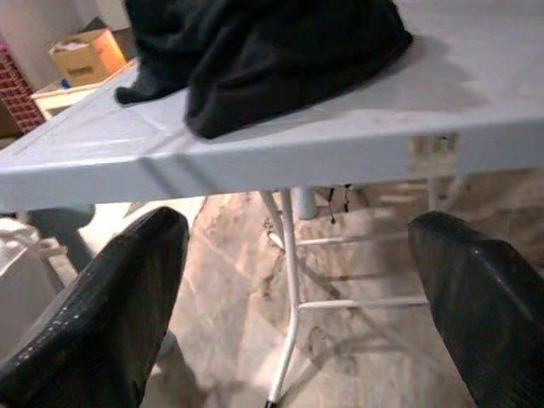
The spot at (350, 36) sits 276 millimetres from the camera.
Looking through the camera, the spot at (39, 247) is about 472 millimetres away.
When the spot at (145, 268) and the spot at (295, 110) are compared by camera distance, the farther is the spot at (295, 110).
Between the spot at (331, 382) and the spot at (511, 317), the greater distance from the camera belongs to the spot at (331, 382).
